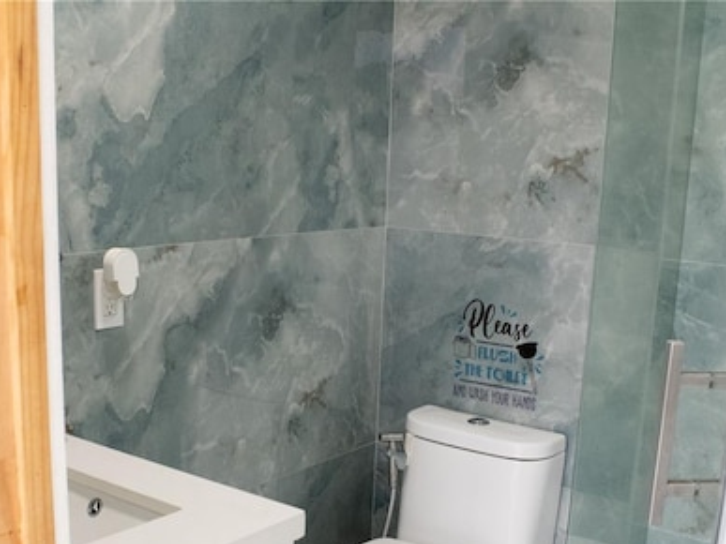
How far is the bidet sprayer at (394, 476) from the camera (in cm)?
275.0
